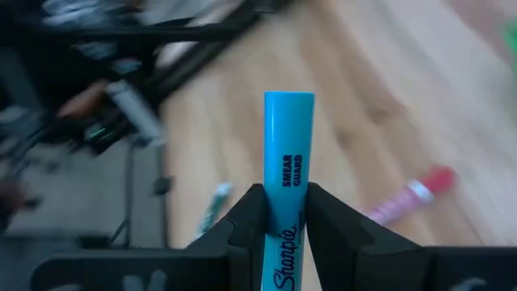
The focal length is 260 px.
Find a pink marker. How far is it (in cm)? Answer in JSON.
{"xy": [418, 191], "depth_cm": 24.9}
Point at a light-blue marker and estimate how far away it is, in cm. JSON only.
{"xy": [289, 105], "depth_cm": 8.6}
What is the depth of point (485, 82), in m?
0.25
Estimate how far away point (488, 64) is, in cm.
25.3
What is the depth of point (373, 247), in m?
0.06
